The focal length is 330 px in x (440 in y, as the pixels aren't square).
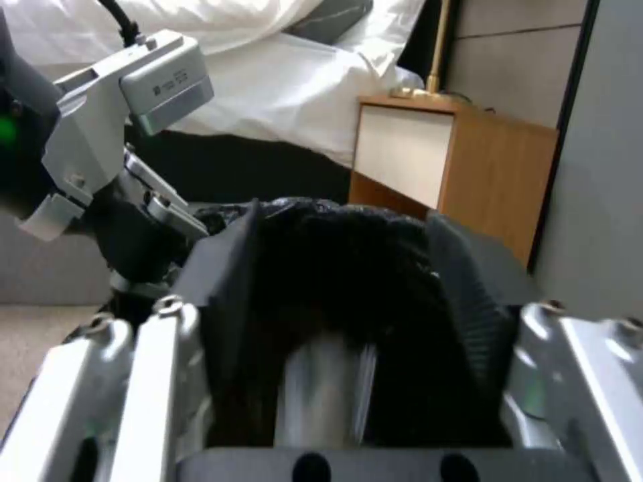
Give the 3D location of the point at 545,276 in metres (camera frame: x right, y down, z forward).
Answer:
(0.552, 0.068, 0.802)

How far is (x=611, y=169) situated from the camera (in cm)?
68.8

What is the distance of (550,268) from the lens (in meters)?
0.795

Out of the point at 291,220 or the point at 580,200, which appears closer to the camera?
the point at 291,220

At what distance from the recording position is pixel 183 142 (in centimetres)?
76.6

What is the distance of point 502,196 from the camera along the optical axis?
2.315 ft

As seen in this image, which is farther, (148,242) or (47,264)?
(47,264)

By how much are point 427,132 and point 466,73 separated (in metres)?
0.440

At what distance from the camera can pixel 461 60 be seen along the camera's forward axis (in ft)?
3.300

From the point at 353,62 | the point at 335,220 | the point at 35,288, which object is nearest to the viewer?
the point at 335,220

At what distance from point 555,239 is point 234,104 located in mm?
803

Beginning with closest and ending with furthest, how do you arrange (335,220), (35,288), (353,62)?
(335,220) → (35,288) → (353,62)

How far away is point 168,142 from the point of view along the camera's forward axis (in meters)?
0.751

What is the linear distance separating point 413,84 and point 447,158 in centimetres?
45.8

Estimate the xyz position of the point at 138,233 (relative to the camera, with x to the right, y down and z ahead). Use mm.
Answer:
(-122, -4, 216)

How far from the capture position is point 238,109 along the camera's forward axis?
2.502 ft

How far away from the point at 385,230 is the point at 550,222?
792mm

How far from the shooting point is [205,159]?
2.625ft

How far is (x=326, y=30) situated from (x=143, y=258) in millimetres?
895

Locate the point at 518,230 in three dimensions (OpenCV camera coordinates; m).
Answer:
(0.456, -0.017, 0.754)

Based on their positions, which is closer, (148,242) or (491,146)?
(148,242)

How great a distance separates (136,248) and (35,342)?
1.771 ft

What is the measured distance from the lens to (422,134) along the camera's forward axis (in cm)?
69.4
